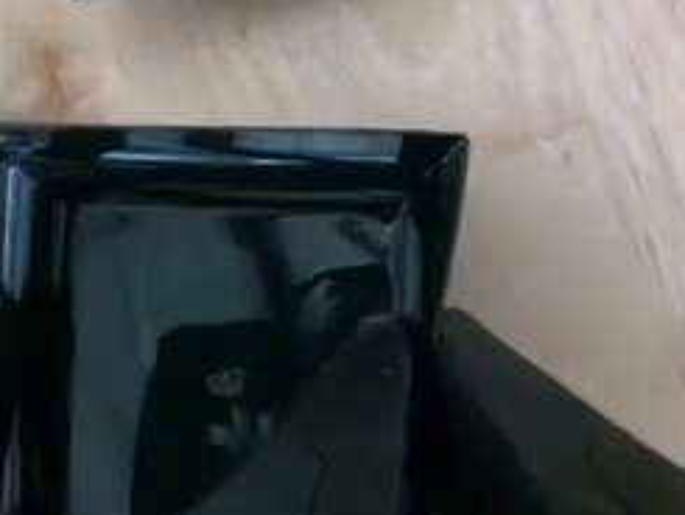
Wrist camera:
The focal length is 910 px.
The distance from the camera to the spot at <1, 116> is 5.1 inches.
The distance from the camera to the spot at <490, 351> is 3.6 inches.
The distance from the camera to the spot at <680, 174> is 4.4 inches.
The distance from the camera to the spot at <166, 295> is 4.7 inches.
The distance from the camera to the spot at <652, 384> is 4.4 inches.
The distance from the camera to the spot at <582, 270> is 4.5 inches.
